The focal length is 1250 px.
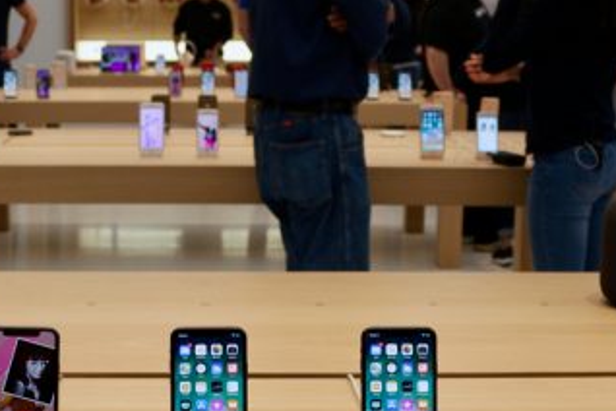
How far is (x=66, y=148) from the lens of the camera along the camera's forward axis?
4334 millimetres

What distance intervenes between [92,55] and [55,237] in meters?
5.00

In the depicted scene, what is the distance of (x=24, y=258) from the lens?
602 centimetres

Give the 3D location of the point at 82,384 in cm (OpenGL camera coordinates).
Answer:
(-31, -25, -170)

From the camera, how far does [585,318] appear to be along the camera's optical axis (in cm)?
212

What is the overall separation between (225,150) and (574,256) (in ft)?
5.13

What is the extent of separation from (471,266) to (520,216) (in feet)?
5.19

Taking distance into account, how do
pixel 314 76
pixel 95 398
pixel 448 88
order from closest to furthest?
pixel 95 398, pixel 314 76, pixel 448 88

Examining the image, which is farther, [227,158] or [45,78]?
[45,78]

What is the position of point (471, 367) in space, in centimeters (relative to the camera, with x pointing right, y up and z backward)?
(24, -23, -183)

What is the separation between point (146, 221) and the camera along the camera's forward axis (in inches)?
285

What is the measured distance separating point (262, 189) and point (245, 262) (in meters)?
2.80

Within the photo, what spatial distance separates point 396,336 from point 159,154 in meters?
2.82

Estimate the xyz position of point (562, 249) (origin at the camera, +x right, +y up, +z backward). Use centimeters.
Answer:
(62, -11, -313)

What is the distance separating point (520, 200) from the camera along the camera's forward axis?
3912 mm

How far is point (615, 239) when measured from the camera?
2159 millimetres

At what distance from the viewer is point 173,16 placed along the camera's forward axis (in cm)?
1149

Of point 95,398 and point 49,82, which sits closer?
point 95,398

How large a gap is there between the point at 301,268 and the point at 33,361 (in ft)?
6.51

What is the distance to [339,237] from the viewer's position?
10.7 feet

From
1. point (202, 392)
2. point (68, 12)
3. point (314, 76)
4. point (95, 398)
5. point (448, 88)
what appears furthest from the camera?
point (68, 12)

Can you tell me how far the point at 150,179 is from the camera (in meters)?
3.94

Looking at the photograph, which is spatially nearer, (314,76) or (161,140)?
(314,76)
